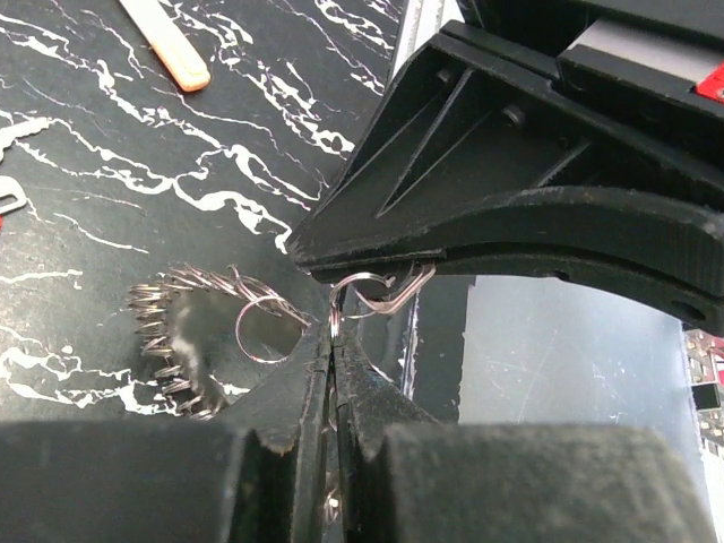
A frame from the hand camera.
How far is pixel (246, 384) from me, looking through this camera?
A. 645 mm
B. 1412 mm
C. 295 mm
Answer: C. 295 mm
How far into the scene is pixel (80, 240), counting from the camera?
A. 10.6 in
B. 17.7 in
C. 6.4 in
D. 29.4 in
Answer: A. 10.6 in
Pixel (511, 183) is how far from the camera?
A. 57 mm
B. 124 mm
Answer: B. 124 mm
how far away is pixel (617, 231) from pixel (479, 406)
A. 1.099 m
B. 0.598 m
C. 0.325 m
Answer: C. 0.325 m
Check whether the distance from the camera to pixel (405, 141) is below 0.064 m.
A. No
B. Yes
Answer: A. No
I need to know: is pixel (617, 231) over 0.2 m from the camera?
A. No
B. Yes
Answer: A. No
